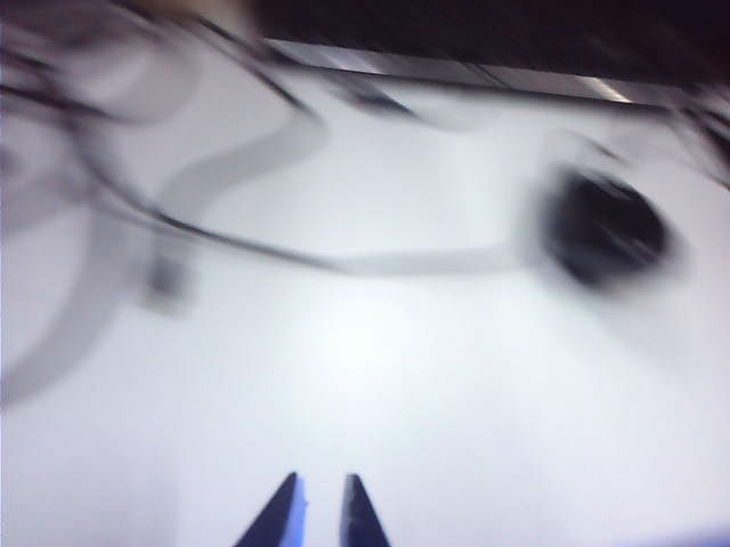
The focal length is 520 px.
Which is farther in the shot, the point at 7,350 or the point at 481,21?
the point at 481,21

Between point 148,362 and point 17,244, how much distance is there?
0.227 feet

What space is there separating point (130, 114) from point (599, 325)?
26.2 cm

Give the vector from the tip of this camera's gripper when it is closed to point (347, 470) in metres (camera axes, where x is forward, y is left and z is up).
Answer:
(0.086, 0.000, -0.030)

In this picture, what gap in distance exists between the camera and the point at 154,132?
255 mm

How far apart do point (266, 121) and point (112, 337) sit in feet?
0.51

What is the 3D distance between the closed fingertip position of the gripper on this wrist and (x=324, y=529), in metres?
0.09

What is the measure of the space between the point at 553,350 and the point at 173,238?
18.2 centimetres

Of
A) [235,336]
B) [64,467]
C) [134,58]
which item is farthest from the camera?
[134,58]

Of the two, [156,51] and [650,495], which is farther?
[156,51]

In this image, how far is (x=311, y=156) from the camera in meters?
0.28

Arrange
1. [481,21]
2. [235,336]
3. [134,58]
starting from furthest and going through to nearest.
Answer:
1. [481,21]
2. [134,58]
3. [235,336]

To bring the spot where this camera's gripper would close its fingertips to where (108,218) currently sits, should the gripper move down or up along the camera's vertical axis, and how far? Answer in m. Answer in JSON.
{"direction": "up", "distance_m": 0.061}

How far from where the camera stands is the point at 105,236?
208mm

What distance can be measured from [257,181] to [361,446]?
0.457 feet

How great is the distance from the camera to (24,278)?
0.19 metres

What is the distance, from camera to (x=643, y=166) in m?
0.41

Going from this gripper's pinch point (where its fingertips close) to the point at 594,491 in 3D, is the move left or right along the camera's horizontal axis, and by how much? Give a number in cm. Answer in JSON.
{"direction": "right", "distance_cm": 9.8}

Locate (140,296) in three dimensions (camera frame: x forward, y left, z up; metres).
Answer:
(0.197, 0.088, -0.008)

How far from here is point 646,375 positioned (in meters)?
0.26

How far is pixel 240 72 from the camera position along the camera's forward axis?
31.1 centimetres

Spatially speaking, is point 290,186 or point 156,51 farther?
point 156,51

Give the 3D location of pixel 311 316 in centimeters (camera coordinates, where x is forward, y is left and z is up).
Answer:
(21.7, 2.6, -1.7)

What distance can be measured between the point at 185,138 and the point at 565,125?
0.29 metres

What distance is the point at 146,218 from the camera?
0.22 metres

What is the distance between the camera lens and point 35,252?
194 mm

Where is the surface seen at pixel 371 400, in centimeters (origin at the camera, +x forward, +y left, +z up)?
(20.1, 0.1, -4.9)
